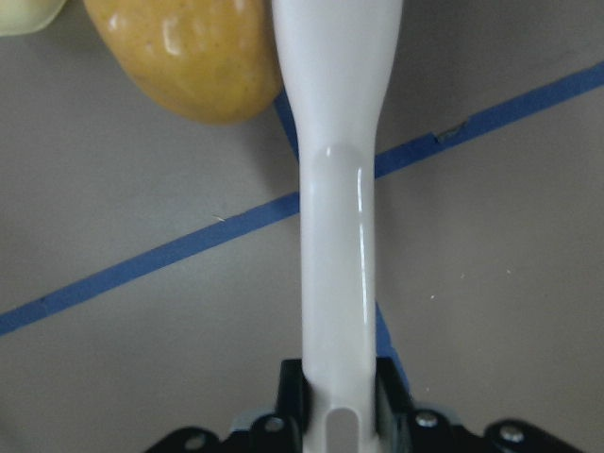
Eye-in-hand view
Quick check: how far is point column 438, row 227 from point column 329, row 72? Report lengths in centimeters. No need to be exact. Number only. 11
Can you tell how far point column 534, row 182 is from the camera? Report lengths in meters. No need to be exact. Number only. 0.20
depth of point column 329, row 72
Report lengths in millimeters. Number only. 128
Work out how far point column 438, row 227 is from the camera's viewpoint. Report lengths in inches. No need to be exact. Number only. 8
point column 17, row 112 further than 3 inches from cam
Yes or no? Yes.
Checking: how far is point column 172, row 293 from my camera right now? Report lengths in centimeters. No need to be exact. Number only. 21
